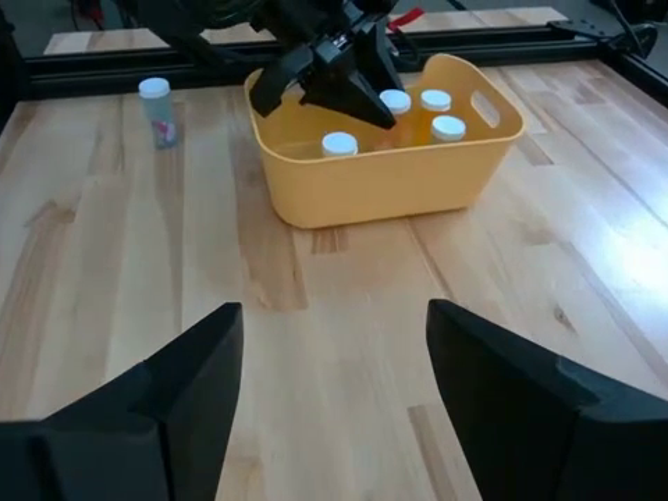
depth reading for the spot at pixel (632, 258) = 363 mm
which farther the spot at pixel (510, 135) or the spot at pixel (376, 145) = the spot at pixel (376, 145)
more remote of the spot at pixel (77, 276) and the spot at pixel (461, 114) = the spot at pixel (461, 114)
